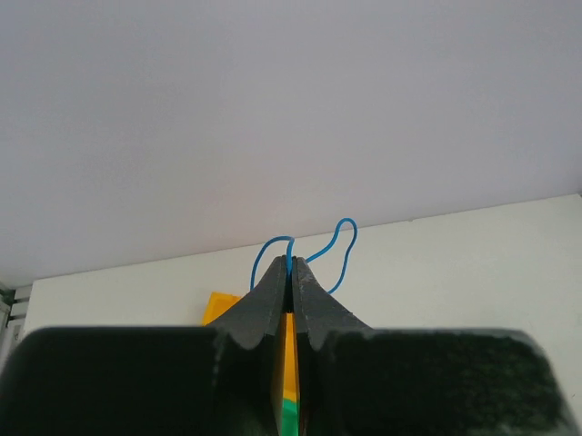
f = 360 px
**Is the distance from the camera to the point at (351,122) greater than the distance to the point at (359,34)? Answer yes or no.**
yes

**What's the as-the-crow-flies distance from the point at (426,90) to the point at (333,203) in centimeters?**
approx. 23.2 cm

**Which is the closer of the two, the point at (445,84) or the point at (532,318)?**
the point at (445,84)

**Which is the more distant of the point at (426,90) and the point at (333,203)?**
the point at (333,203)

